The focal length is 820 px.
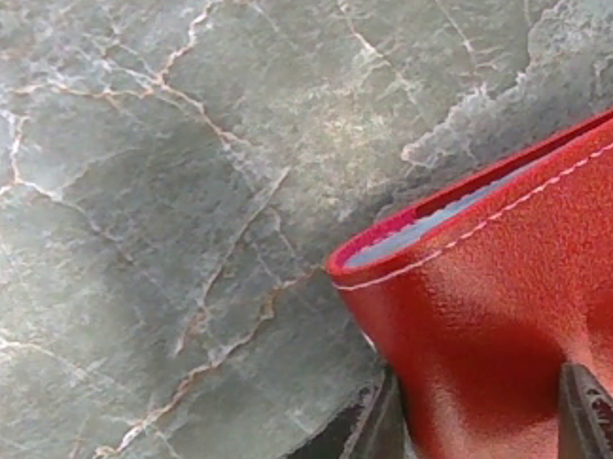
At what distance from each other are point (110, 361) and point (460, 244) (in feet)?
0.197

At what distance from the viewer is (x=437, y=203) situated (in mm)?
142

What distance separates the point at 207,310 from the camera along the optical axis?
14.3 centimetres

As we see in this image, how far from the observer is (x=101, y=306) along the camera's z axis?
5.51 inches

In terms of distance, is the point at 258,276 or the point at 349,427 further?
the point at 258,276

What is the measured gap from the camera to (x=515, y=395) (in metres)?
0.139

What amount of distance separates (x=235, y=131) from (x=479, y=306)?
0.049 meters

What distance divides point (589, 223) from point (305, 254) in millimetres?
49

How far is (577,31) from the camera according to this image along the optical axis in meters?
0.149

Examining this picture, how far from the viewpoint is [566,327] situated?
137 mm

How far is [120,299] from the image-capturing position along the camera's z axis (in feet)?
0.460

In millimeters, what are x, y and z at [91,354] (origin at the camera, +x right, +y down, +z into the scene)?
(-33, 20, 141)

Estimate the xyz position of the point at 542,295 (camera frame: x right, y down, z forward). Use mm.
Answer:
(40, 11, 134)

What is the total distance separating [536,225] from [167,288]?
61 millimetres

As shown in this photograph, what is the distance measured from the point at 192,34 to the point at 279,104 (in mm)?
17

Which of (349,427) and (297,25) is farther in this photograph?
(297,25)

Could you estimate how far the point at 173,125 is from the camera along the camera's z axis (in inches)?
5.42

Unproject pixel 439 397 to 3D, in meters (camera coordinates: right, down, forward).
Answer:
(0.022, 0.029, 0.137)

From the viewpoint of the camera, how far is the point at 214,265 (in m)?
0.142
